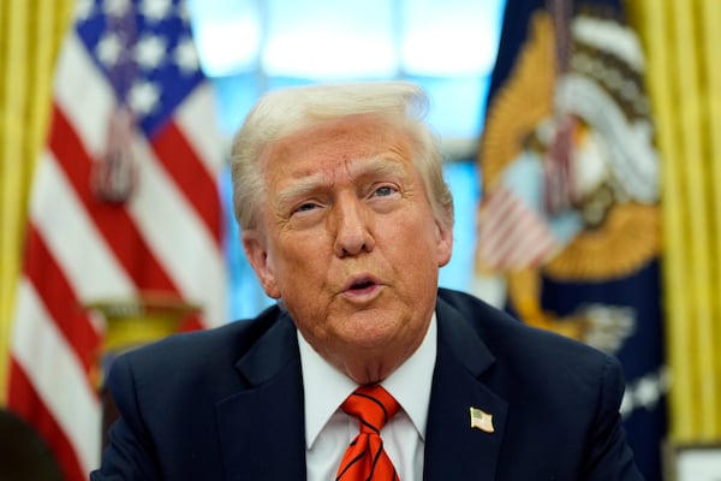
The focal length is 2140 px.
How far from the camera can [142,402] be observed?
3631 millimetres

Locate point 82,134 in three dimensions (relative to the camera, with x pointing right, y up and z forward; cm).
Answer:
(-110, 42, 843)

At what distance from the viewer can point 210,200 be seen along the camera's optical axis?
8.55 meters

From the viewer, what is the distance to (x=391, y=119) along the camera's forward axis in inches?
137

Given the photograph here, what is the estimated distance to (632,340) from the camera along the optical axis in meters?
8.44

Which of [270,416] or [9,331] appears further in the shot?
[9,331]

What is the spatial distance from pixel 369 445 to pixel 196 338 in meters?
0.59

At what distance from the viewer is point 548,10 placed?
340 inches

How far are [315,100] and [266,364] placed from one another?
0.57 metres

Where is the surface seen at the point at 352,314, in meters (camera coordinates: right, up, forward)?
(-0.01, -0.12, 3.34)

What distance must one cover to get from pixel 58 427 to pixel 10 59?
147 centimetres

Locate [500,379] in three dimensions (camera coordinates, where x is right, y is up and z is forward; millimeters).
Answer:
(242, -240, 3703)

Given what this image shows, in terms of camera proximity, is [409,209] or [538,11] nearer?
[409,209]

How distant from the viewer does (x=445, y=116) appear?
9.35m

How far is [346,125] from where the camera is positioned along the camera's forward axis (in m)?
3.42

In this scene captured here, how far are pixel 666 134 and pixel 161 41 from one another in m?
2.06

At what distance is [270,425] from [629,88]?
5171 millimetres

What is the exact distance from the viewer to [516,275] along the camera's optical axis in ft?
27.7

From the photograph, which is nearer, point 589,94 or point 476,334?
point 476,334

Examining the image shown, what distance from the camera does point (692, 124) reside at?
8.41 metres

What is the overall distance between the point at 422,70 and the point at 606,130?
1.16m
